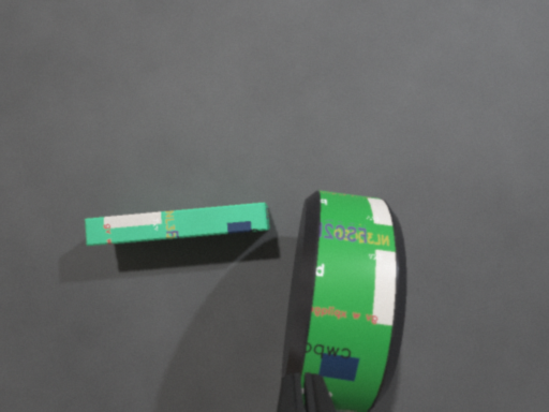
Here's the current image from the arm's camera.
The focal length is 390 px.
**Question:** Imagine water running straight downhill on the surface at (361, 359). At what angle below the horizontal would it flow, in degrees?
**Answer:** 18

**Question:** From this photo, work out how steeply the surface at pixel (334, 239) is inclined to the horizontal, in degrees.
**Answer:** 34

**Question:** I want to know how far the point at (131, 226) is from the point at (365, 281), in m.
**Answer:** 0.11

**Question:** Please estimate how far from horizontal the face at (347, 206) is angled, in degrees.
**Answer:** 59

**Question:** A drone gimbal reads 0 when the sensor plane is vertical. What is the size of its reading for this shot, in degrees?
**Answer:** 87

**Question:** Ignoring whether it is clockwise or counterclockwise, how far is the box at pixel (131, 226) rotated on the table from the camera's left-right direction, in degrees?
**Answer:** 5

